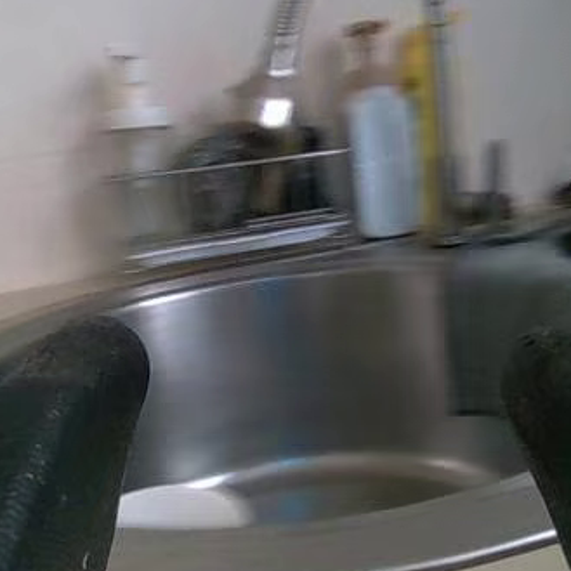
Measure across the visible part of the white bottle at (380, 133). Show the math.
Actual span ≈ 19.5 cm
Edge pixels: (368, 20), (392, 234)
Span in the image = √((392 - 368)² + (234 - 20)²) = 215 px
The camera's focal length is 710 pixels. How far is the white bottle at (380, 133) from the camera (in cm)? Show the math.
Depth = focal length · actual span / span in the image = 710 · 19.5 / 215 = 64.4 cm
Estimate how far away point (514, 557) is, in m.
0.168
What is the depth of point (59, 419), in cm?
7.2
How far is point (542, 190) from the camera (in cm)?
79.5
